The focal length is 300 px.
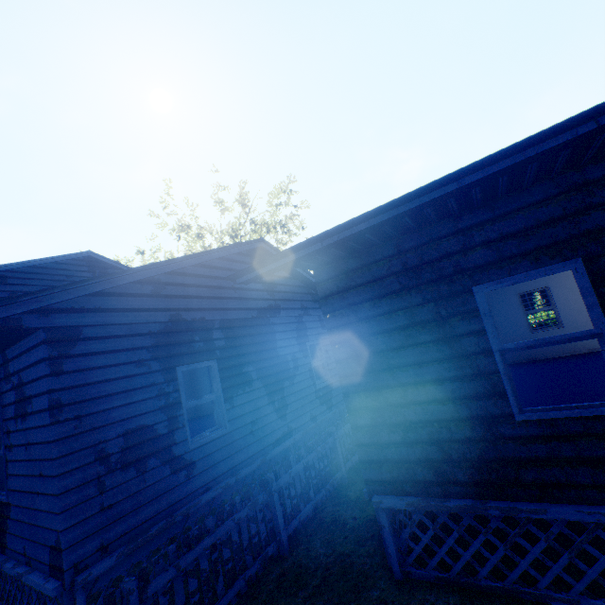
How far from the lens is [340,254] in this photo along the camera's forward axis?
14.3ft

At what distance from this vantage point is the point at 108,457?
471 centimetres

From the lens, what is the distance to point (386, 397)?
4246 millimetres

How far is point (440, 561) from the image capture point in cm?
428

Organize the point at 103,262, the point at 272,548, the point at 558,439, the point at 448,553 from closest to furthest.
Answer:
the point at 558,439 < the point at 448,553 < the point at 272,548 < the point at 103,262

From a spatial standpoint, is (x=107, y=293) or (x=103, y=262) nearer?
(x=107, y=293)

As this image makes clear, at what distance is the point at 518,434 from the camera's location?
11.3ft

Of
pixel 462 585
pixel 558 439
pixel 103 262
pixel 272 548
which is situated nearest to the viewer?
pixel 558 439

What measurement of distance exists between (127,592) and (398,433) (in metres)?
3.58

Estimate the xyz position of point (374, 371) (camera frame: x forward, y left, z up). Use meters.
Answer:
(4.34, -1.04, -1.00)

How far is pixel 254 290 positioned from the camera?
8820mm

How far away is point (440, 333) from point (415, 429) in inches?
52.6

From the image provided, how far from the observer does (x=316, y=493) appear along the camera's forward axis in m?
6.42

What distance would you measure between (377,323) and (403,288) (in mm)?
606

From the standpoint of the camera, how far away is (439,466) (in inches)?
153

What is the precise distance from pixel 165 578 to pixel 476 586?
3778mm

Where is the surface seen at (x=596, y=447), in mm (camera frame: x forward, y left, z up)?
(3098, -3006, -1486)

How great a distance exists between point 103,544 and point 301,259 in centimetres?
497

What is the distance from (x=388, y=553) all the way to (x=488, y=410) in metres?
2.59

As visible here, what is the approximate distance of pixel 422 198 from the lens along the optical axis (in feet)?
9.38

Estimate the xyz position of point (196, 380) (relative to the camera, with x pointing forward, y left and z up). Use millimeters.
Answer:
(17703, 6224, -4564)

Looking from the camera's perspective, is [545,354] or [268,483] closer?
[268,483]

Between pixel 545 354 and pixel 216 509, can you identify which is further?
pixel 545 354
